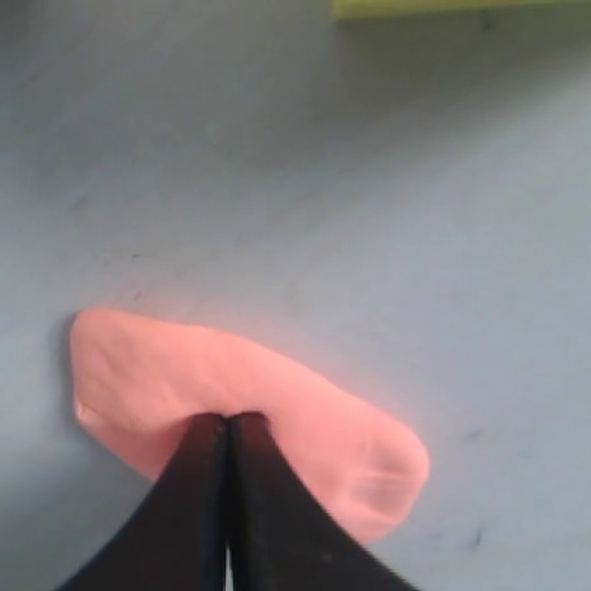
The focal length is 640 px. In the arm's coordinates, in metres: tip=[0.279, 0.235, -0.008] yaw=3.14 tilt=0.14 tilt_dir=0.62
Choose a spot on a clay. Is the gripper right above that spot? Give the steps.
Clay: at (147, 372)
Going straight down, the gripper lands at: (234, 425)
Gap right in the picture ≈ -0.016 m
Gap up in the picture ≈ 0.016 m
Picture right, in the arm's axes = (cos(yaw), sin(yaw)) = (cos(3.14), sin(3.14)) = (-1.000, 0.002)
Picture up, in the arm's axes = (-sin(yaw), cos(yaw)) = (-0.002, -1.000)
Move = gap right * picture right + gap up * picture up = -0.016 * (-1.000, 0.002) + 0.016 * (-0.002, -1.000) = (0.016, -0.016) m
Target = tip + move = (0.279, 0.235) + (0.016, -0.016) = (0.295, 0.219) m
Distance to move = sqrt(0.016^2 + (-0.016)^2) = 0.023 m
Lined up (within 0.02 m)? 0.023 >= 0.02, so no
